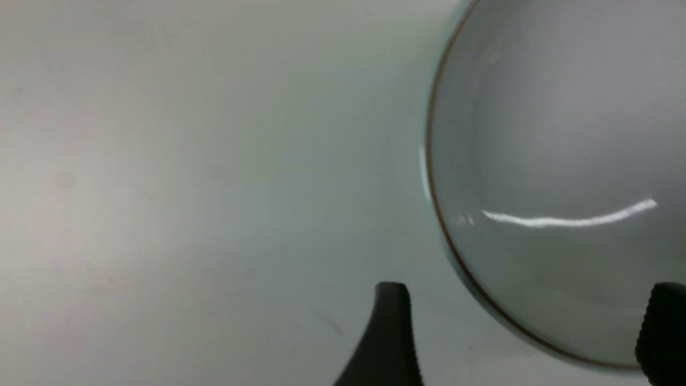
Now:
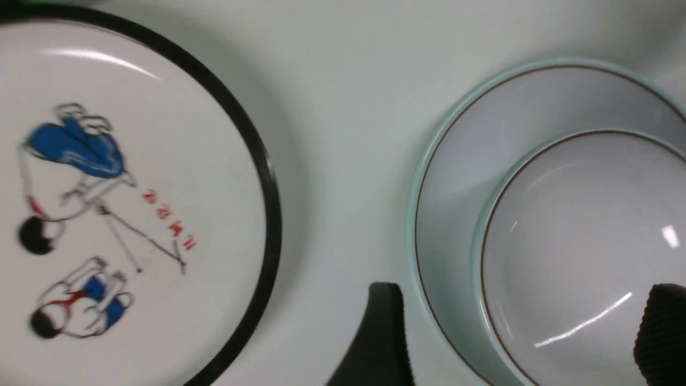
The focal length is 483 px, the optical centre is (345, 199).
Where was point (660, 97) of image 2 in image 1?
out of view
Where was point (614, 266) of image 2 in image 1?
out of view
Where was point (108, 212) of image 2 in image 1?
out of view
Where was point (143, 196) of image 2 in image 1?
out of view
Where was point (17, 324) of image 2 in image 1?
out of view
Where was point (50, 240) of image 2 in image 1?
out of view
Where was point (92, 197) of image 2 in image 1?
out of view
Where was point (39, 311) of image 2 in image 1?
out of view
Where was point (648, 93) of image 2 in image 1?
out of view
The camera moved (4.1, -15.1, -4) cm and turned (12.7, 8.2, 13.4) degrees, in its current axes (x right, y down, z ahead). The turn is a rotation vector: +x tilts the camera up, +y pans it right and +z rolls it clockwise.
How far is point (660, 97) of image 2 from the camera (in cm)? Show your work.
Match in image 1: out of view, so can't triangulate
Estimated depth: about 25.3 cm
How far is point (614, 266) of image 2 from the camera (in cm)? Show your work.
Match in image 1: out of view, so can't triangulate
Estimated depth: about 26.5 cm
